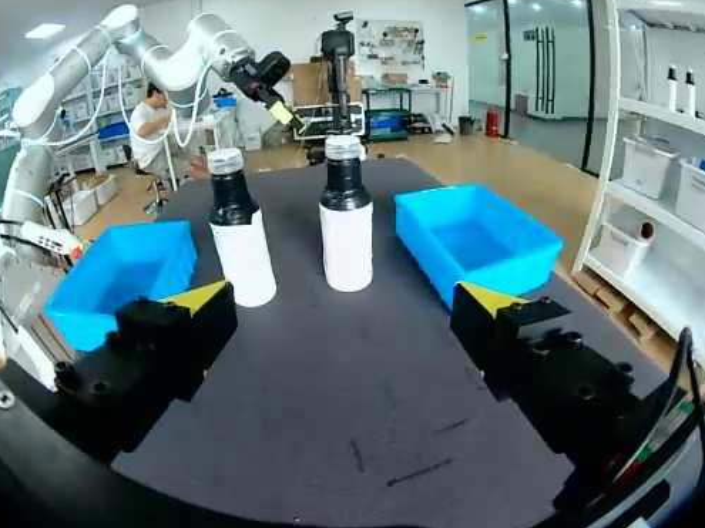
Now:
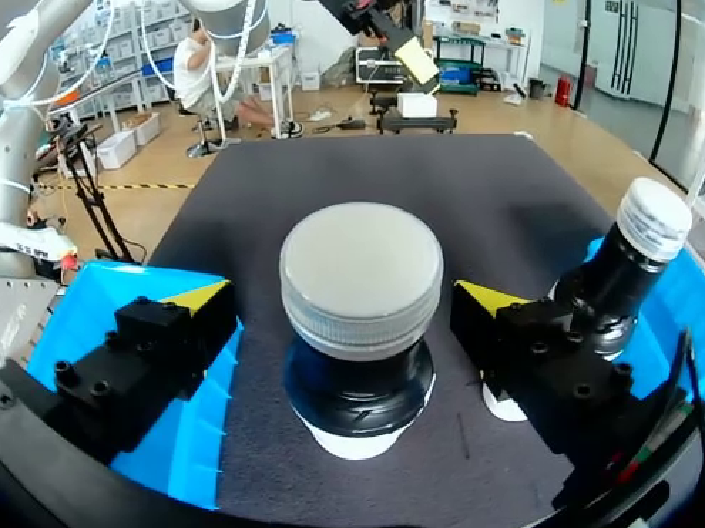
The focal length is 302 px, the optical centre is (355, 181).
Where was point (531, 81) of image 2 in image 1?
[461, 119]
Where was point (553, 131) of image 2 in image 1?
[486, 162]
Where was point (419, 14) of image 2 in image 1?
[342, 72]
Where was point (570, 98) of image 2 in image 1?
[499, 129]
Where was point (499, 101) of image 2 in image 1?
[430, 142]
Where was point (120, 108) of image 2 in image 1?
[78, 170]
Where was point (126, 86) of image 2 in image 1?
[83, 148]
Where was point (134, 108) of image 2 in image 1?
[92, 170]
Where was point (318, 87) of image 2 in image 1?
[259, 147]
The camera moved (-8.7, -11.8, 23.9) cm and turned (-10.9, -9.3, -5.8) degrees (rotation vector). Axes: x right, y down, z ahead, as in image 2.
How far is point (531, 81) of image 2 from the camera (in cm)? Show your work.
Match in image 1: (461, 119)
Lens distortion: too large to triangulate
Depth by eye ≈ 364.6 cm
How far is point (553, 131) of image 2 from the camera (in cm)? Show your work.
Match in image 1: (486, 162)
Lens distortion: too large to triangulate
Depth by eye ≈ 259.4 cm
